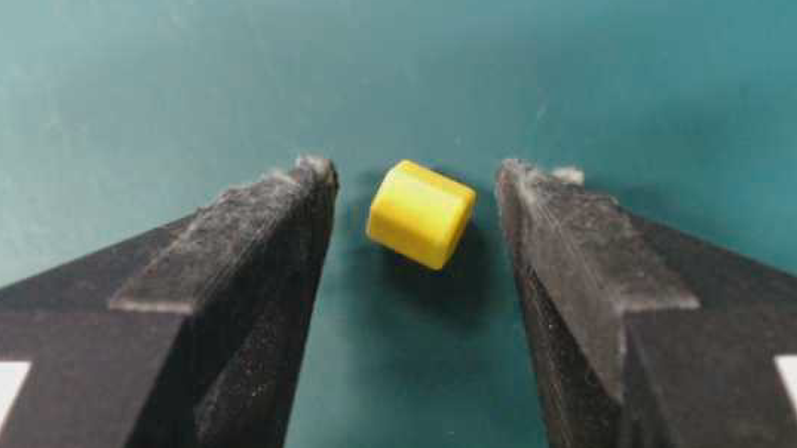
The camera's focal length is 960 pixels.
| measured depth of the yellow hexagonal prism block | 6.4 inches |
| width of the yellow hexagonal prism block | 0.7 inches |
